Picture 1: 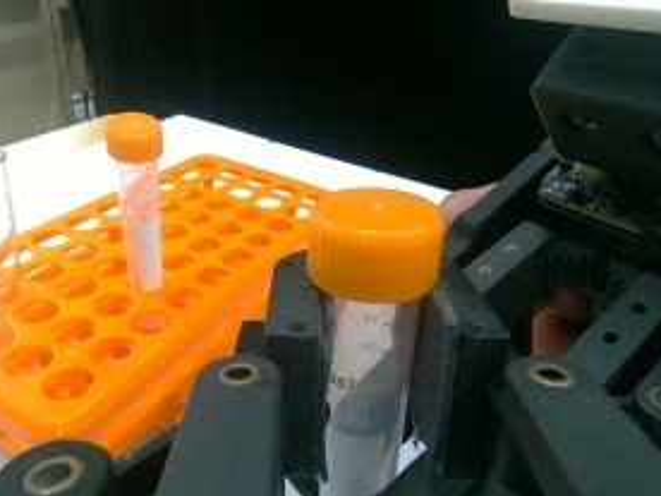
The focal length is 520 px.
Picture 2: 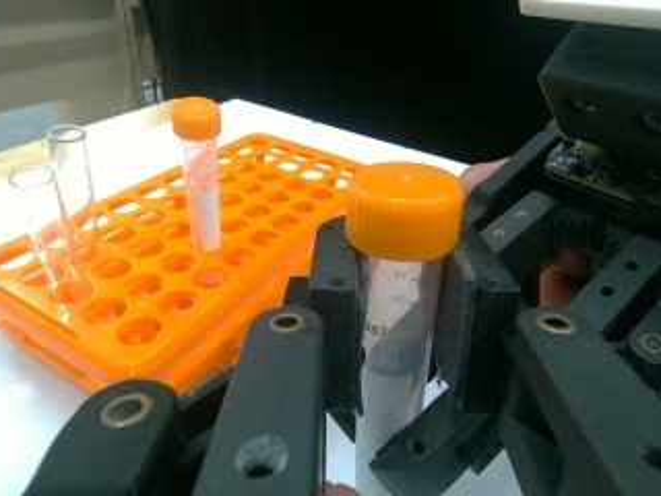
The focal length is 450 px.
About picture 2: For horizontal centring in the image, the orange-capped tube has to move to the right.
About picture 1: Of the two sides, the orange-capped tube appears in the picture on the left.
